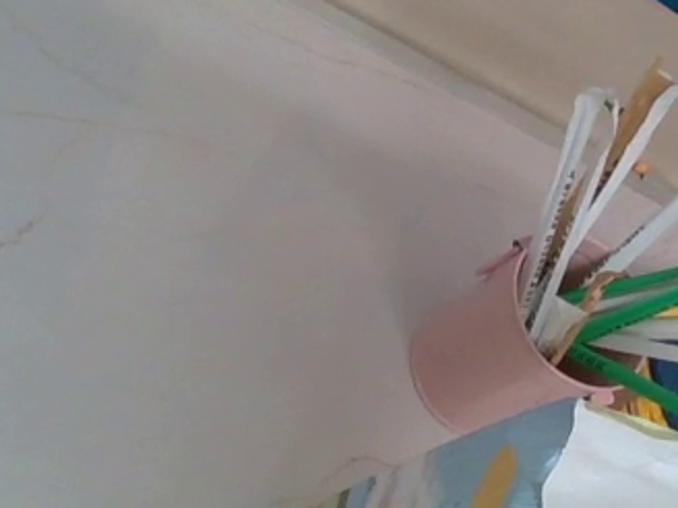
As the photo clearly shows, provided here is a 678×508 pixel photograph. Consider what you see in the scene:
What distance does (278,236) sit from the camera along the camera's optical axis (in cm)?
50.1

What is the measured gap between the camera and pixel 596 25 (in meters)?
0.585

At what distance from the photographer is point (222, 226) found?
48.8cm

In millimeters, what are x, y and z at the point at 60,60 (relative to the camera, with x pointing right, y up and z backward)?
(-153, 107, -492)

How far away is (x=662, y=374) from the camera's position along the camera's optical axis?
510 millimetres

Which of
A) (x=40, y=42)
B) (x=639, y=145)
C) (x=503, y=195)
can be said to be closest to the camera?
(x=639, y=145)

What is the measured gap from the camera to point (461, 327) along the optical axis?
1.496ft

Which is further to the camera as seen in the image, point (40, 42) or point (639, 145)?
point (40, 42)

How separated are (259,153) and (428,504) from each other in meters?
0.316

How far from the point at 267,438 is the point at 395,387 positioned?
3.46 inches

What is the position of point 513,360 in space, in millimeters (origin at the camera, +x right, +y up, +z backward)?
(92, -56, -417)

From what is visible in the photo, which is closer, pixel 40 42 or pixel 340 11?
pixel 40 42

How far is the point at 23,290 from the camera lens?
0.429 meters

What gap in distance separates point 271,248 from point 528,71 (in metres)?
0.273

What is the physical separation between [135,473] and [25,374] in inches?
2.76

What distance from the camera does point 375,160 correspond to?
55.7cm

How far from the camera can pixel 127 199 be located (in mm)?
472

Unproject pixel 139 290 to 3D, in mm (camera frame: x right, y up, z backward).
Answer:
(-104, -20, -452)

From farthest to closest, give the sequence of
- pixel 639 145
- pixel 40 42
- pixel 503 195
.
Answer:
pixel 503 195 → pixel 40 42 → pixel 639 145

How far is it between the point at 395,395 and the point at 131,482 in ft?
0.520

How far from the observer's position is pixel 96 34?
507mm

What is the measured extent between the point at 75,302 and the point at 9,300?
3.0cm
